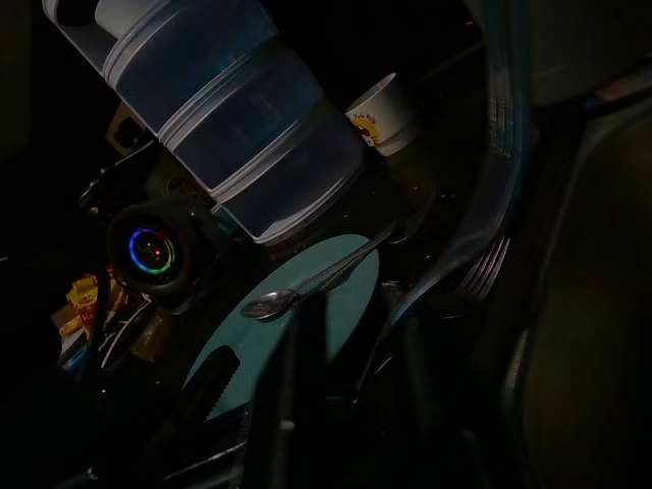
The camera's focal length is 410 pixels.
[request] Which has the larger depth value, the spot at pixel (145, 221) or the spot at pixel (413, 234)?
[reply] the spot at pixel (145, 221)
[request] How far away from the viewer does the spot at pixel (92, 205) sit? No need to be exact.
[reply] 74 centimeters
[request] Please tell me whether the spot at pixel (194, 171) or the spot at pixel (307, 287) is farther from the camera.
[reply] the spot at pixel (194, 171)
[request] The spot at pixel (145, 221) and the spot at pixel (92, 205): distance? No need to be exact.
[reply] 22 centimeters
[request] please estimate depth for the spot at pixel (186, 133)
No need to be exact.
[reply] 52 centimeters
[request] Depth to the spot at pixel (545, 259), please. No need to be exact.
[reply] 27 centimeters
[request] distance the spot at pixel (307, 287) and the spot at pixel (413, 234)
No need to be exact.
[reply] 11 centimeters
